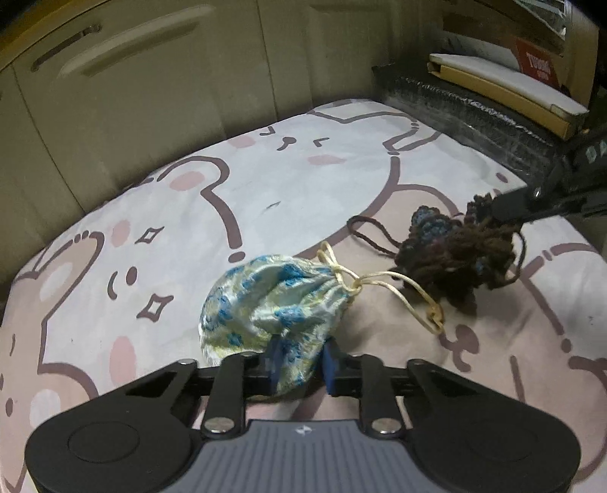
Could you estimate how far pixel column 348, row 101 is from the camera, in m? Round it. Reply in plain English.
Approximately 0.43 m.

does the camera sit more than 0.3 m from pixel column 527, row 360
No

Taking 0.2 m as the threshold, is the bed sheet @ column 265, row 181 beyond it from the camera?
Yes

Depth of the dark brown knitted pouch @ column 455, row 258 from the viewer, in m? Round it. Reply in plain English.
I'd say 0.15 m.

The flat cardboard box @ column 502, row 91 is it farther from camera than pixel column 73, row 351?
Yes

